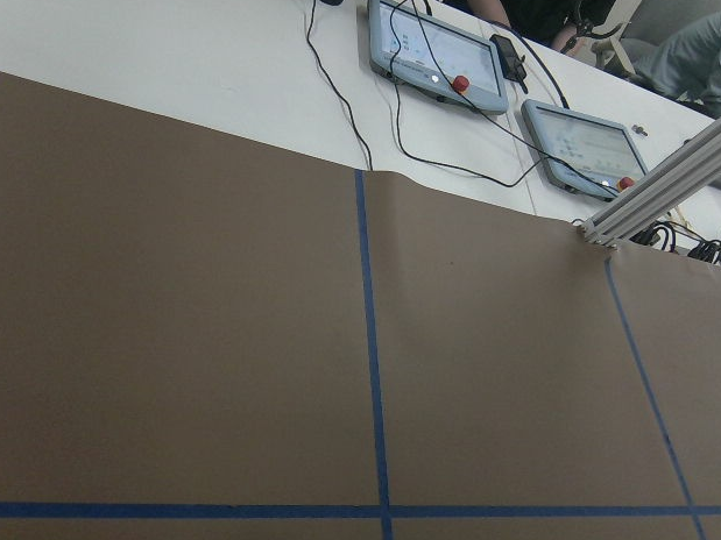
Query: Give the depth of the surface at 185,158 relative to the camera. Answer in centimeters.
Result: 57.3 centimeters.
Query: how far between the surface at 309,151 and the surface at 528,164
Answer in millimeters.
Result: 463 millimeters.
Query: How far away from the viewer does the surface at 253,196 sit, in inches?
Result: 23.1 inches.
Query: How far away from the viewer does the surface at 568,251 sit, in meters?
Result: 0.776 meters.
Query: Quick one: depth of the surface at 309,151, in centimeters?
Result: 80.6 centimeters.
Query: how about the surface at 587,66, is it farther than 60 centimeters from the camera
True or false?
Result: True.
